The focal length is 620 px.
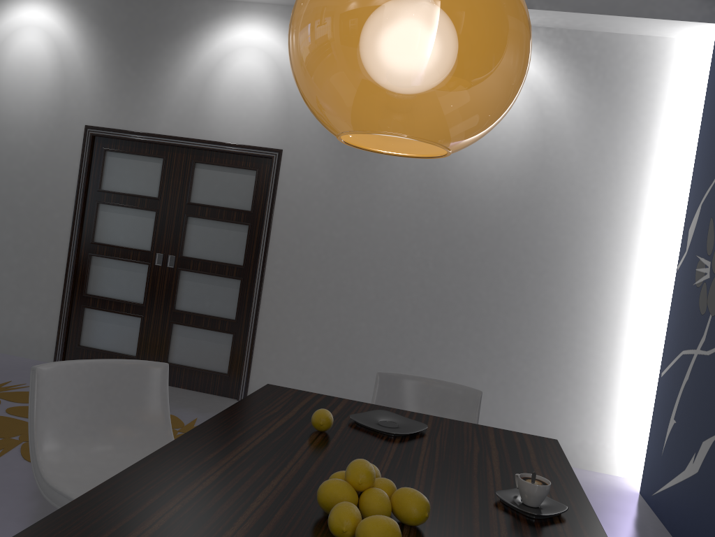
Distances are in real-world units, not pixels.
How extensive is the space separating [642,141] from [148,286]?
13.2 ft

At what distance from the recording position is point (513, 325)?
4.66 meters

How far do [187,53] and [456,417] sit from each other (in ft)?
12.5

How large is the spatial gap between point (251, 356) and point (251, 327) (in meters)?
0.24

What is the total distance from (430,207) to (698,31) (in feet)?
7.21

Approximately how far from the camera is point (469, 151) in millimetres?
4712

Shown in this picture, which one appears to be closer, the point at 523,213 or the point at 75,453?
the point at 75,453

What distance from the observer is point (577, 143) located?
15.0ft

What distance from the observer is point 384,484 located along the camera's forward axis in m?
1.41

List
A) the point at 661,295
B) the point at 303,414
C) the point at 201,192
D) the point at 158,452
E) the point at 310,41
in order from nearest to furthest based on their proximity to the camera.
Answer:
the point at 310,41, the point at 158,452, the point at 303,414, the point at 661,295, the point at 201,192

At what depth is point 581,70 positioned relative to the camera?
180 inches

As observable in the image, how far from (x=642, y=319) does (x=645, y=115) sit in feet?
4.86

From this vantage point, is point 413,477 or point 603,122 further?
point 603,122

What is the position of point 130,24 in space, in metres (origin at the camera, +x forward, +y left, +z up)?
(5.19, 1.90, 2.04)

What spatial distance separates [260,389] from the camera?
7.75 feet

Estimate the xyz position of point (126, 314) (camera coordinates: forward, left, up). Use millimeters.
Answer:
(5229, 1949, -392)

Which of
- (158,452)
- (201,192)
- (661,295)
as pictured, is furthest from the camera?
(201,192)

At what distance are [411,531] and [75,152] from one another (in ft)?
16.2

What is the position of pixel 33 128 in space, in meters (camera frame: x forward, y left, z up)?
(5.35, 2.80, 1.21)

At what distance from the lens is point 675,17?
4.17 metres

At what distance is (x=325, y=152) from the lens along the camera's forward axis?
4.90m

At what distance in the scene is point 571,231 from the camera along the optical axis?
4585 mm
